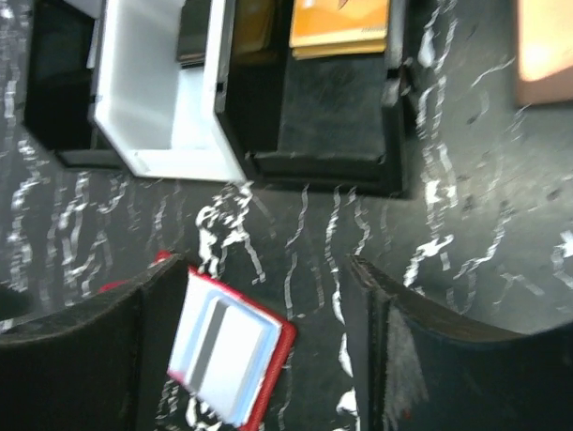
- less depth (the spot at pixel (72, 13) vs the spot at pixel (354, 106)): The spot at pixel (354, 106).
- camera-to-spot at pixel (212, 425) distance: 0.327 meters.
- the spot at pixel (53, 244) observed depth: 0.446 meters.
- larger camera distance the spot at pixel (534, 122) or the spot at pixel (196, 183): The spot at pixel (196, 183).
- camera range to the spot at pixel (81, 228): 0.424 meters.
